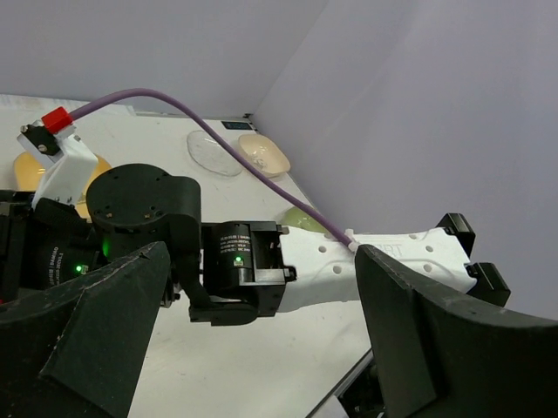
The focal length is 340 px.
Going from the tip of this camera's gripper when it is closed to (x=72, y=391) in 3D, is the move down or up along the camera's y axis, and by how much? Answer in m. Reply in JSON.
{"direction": "down", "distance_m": 0.026}

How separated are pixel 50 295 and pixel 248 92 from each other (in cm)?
100.2

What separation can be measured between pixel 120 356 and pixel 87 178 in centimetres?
22.3

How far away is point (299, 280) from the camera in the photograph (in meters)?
0.275

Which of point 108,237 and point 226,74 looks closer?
point 108,237

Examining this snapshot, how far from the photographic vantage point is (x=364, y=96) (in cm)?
86.7

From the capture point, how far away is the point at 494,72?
683mm

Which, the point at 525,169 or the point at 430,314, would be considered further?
the point at 525,169

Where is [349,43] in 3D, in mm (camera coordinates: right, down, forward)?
(196, -431, 869)

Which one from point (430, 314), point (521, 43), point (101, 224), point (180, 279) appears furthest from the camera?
point (521, 43)

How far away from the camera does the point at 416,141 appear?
2.633ft

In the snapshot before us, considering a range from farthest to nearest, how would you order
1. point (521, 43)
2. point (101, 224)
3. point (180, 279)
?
point (521, 43), point (180, 279), point (101, 224)

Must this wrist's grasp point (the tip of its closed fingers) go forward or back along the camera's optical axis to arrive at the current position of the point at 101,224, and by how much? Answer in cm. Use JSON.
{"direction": "forward", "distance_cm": 5.1}

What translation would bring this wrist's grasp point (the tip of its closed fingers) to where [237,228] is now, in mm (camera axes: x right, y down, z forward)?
(-24, -3, 143)

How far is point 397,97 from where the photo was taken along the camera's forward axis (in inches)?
32.09

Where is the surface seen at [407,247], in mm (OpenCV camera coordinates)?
(122, 32, 309)

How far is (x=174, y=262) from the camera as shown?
0.244 m

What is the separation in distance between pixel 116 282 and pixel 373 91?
86.7 centimetres

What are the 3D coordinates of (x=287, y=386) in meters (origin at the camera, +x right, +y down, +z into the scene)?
(0.024, 0.286, 0.560)

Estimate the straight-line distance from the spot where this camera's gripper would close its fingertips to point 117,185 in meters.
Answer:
0.121

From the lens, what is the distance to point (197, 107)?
0.944 m

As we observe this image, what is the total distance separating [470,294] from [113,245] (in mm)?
297

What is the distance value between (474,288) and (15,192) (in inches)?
15.24

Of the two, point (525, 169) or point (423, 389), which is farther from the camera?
point (525, 169)

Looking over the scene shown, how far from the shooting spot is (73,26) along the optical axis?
1.959ft

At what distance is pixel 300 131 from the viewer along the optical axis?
1007 mm

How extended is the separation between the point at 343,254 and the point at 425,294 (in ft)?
0.697
